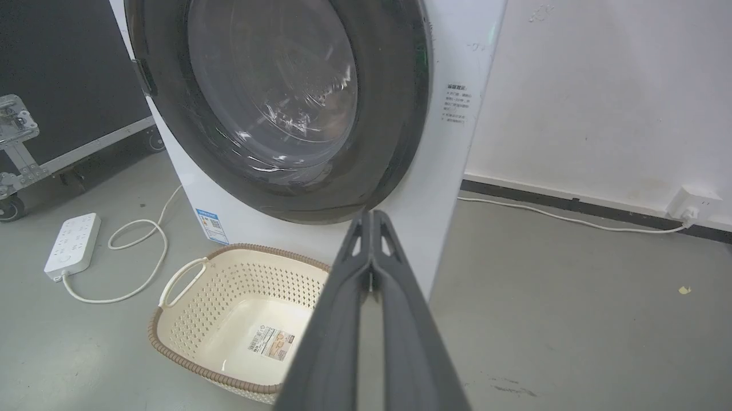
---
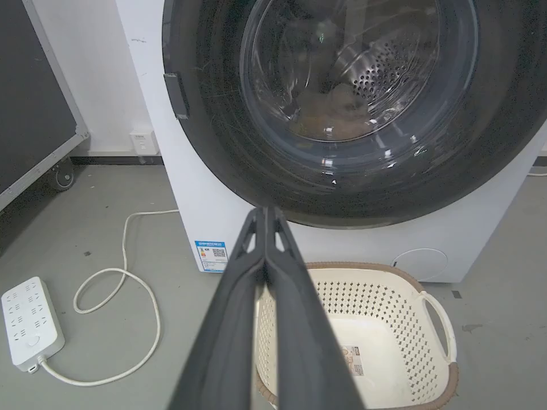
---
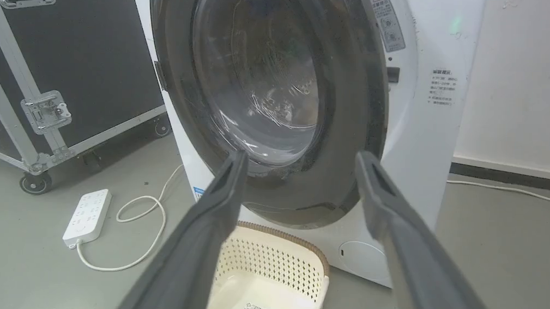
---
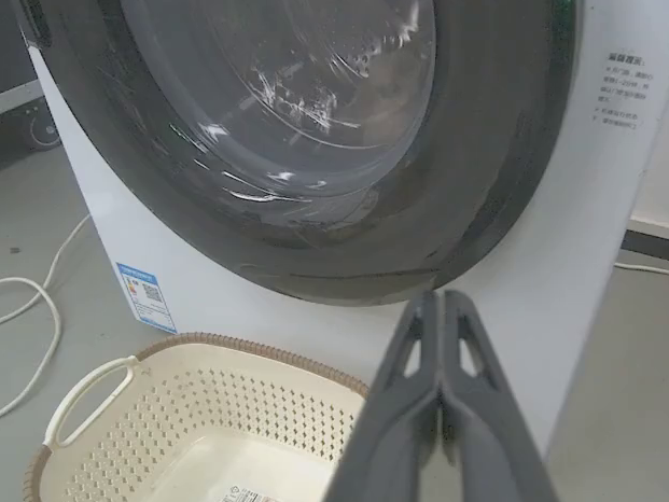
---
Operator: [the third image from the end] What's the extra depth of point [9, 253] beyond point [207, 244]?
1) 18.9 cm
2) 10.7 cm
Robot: 1) 18.9 cm
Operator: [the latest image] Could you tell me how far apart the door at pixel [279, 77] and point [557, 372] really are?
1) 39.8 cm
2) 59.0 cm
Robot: 1) 39.8 cm
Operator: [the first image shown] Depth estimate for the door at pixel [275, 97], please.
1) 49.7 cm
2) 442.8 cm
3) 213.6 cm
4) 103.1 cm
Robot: 1) 49.7 cm
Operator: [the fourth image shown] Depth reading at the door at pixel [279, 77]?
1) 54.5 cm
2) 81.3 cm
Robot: 1) 54.5 cm
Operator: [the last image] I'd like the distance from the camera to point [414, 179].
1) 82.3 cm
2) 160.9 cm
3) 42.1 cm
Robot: 3) 42.1 cm
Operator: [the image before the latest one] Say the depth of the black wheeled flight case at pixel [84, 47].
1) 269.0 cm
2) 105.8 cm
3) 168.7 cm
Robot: 2) 105.8 cm
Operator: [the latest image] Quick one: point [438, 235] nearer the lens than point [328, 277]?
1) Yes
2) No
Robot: 1) Yes
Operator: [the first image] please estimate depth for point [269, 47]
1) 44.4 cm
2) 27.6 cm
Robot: 1) 44.4 cm
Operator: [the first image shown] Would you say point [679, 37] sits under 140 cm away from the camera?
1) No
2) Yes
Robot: 2) Yes
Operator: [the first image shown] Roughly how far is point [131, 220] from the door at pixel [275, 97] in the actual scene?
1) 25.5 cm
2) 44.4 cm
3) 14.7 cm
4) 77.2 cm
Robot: 4) 77.2 cm
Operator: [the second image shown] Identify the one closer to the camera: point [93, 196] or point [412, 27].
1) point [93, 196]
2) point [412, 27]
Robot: 2) point [412, 27]
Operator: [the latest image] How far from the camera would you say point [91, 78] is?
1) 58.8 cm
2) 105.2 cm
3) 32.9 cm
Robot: 1) 58.8 cm
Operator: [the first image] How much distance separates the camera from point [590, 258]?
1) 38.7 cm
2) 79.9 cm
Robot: 2) 79.9 cm
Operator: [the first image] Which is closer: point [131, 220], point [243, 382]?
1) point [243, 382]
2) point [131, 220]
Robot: 1) point [243, 382]
